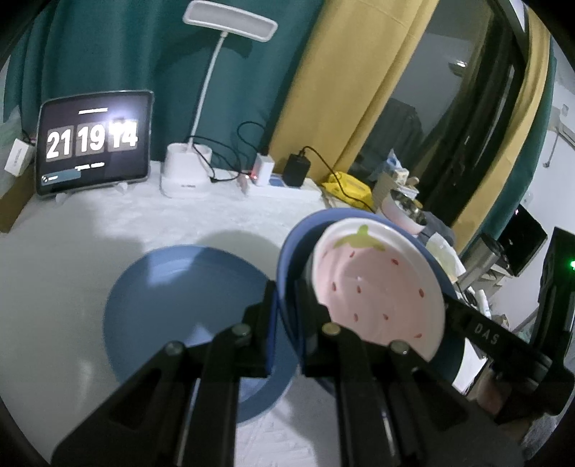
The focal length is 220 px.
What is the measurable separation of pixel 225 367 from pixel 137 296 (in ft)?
0.599

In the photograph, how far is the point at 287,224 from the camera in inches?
16.53

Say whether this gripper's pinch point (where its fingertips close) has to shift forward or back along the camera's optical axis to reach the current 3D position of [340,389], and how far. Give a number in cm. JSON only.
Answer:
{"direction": "back", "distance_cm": 8.1}

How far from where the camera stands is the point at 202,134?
397 mm

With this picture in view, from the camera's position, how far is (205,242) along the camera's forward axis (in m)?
0.313

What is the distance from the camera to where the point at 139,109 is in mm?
296

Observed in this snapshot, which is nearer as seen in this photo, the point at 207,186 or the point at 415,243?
the point at 415,243

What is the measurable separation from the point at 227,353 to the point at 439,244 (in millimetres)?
485

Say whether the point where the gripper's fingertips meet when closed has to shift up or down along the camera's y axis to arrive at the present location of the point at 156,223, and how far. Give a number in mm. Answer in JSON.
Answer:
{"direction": "up", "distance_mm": 48}

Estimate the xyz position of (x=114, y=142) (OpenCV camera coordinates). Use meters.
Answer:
(-0.307, -0.160, 0.281)

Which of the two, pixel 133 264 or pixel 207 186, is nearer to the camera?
pixel 133 264

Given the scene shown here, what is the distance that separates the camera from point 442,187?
93.6 cm

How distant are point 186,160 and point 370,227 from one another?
0.344 m

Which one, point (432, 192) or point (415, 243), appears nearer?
point (415, 243)

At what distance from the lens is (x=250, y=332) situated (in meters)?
0.077

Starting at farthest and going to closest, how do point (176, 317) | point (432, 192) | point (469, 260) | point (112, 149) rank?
1. point (432, 192)
2. point (469, 260)
3. point (112, 149)
4. point (176, 317)

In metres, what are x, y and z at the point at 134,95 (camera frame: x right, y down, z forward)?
(-0.281, -0.255, 0.279)

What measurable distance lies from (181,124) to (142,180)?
0.454 ft

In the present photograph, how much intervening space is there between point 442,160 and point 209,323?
1289 millimetres

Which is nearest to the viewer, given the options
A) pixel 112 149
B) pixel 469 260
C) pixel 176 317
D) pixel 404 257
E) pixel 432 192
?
pixel 404 257

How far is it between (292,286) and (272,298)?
0.078 ft

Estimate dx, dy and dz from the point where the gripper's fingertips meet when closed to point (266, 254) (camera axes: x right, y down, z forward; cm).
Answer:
(-3.1, -0.1, 21.1)

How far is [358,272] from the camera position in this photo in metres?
0.188

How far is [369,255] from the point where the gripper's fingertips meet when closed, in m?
0.093

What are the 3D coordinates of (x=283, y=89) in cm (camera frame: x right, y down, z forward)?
(-0.7, -31.2, 41.0)

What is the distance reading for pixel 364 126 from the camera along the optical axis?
1.516 feet

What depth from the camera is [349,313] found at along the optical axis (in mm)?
169
